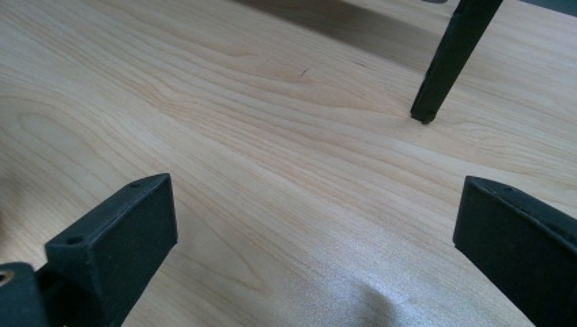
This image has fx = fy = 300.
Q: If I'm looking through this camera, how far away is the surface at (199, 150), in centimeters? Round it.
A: 20 cm
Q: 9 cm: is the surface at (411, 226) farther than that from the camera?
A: Yes
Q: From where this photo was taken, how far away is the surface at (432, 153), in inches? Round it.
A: 8 in
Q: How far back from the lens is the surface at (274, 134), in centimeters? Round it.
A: 21 cm
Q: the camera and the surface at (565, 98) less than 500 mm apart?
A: Yes
